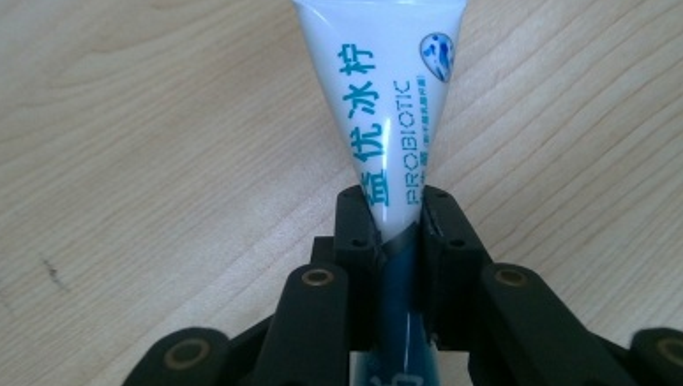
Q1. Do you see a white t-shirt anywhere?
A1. No.

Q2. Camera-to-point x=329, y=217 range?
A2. Approximately 5.7 in.

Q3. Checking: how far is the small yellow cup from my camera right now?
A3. No small yellow cup in view, so I can't say.

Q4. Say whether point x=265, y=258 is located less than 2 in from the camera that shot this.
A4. No.

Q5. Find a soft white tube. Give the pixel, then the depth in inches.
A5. x=382, y=97, 3.3 in

